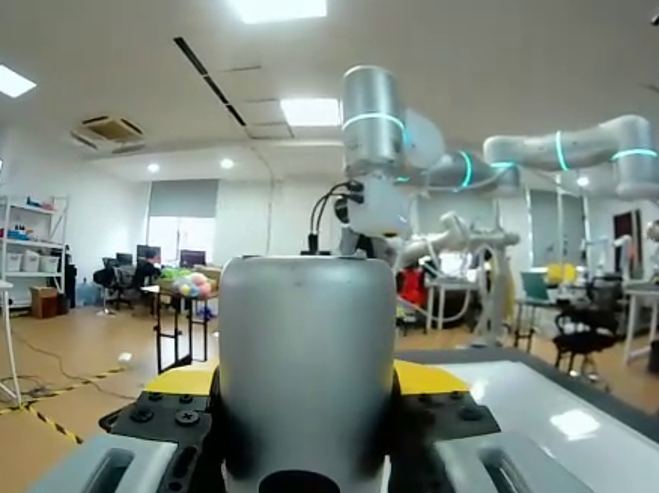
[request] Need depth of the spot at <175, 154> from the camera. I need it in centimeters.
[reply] It's 412 centimeters away.
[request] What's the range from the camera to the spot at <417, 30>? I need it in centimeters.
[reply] About 188 centimeters.
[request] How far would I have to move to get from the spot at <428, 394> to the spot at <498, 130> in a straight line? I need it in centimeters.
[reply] I'd say 416 centimeters.
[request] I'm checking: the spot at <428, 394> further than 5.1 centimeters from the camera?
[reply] yes
